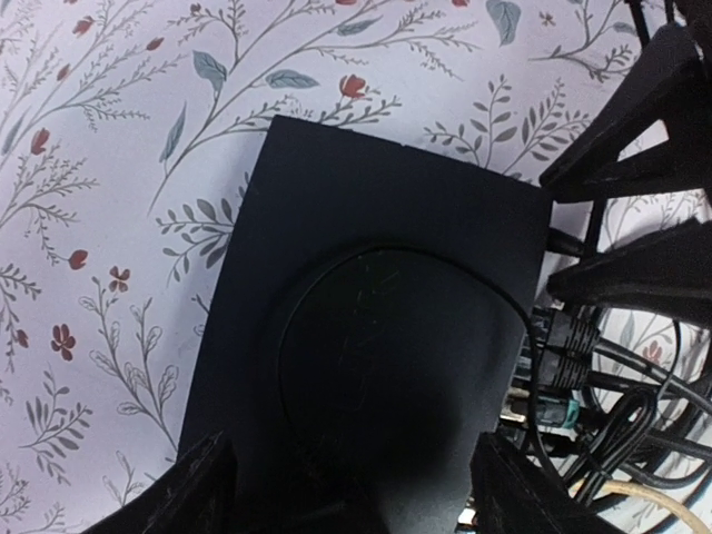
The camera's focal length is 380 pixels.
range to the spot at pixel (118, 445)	13.4 centimetres
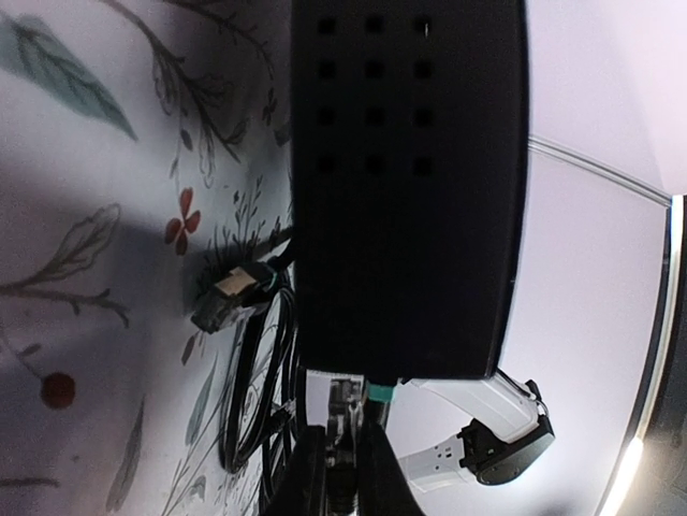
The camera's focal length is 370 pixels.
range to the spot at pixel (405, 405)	74.3 centimetres
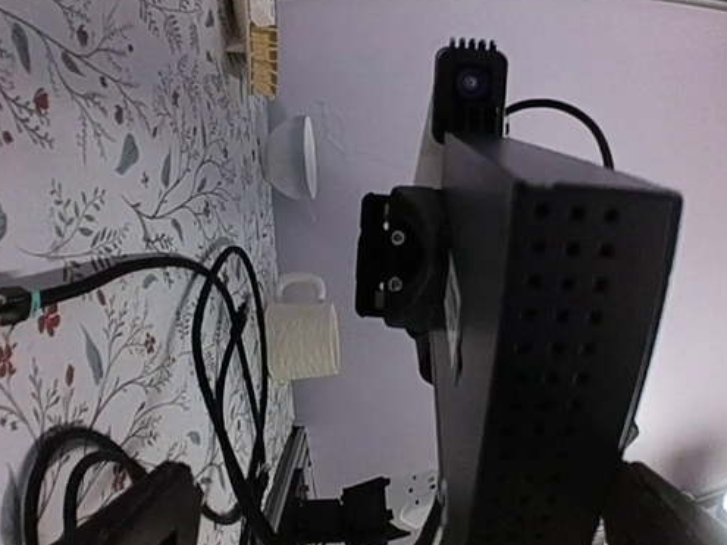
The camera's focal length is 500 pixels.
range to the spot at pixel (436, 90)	23.0 centimetres
